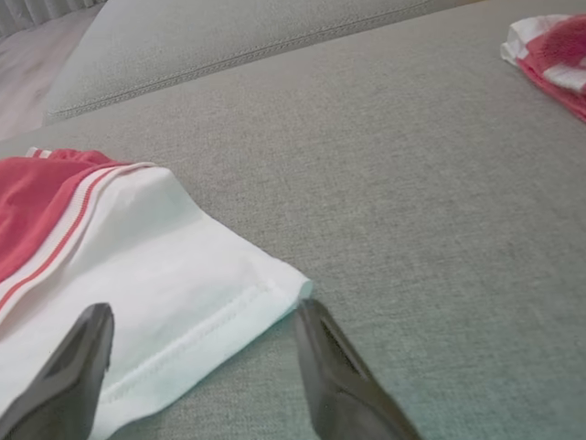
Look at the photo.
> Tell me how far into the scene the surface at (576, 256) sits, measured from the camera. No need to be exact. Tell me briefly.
16 cm.
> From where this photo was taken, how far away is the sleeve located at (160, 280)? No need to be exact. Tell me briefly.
17 cm from the camera.
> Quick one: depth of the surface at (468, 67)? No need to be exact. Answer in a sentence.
It's 28 cm away.
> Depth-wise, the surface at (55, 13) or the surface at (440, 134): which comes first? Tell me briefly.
Should be the surface at (440, 134).
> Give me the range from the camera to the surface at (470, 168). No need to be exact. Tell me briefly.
21 cm.
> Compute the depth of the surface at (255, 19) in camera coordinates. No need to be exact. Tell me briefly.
Somewhere near 57 cm.
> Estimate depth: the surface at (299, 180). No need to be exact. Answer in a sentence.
The depth is 22 cm.
